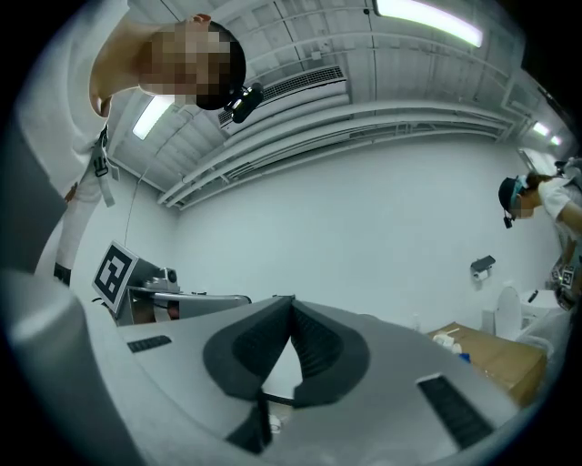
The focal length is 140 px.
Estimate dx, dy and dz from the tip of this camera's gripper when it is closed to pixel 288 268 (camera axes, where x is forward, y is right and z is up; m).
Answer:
(1.086, -0.023, -0.296)

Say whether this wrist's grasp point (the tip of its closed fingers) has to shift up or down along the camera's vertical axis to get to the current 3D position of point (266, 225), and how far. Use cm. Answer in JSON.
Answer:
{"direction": "up", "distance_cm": 10.2}

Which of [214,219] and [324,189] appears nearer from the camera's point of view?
[324,189]

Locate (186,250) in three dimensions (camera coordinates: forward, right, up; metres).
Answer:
(1.885, -1.704, -0.339)

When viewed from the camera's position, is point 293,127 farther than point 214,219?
No

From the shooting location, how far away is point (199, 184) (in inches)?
68.39

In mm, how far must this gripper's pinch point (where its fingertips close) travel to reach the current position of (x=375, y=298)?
1074

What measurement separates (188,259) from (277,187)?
174.5 centimetres

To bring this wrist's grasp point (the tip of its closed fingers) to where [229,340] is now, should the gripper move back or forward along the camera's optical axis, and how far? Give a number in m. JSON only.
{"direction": "back", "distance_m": 0.061}

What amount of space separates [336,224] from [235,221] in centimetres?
118.7

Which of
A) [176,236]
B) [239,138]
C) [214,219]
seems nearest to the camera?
[239,138]

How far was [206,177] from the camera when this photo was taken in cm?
163.8

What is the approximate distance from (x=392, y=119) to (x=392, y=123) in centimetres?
16.8

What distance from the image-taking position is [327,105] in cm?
100.1

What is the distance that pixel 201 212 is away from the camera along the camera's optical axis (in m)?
2.040

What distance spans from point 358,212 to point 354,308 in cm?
79.1

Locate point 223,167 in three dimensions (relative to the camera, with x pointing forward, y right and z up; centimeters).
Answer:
(153.9, -87.2, 79.7)

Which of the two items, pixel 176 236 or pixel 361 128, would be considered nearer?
pixel 361 128

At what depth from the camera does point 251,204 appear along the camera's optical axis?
1.638 m

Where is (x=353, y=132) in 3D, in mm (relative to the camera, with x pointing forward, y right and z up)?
(1248, 675, 1075)

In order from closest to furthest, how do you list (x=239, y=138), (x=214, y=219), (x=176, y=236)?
(x=239, y=138) → (x=214, y=219) → (x=176, y=236)

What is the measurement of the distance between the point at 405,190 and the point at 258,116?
1.587 metres

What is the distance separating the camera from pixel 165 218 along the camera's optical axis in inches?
83.66

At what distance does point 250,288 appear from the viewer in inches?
49.64

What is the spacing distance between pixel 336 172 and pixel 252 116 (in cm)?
105.2

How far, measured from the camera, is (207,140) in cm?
146.0

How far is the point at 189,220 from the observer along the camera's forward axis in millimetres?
2128
